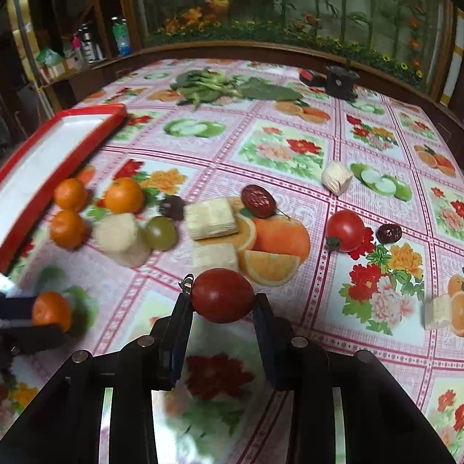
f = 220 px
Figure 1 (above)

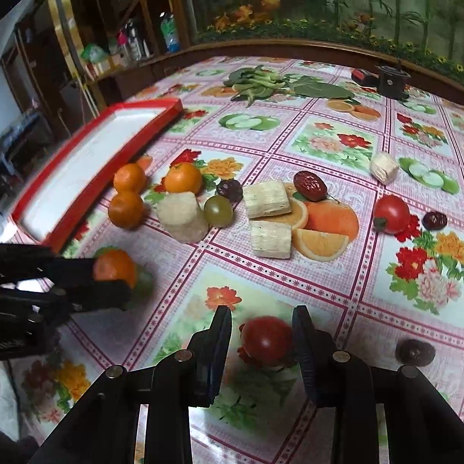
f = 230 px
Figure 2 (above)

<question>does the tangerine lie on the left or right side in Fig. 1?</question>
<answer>left</answer>
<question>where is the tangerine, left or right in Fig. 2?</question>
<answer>left</answer>
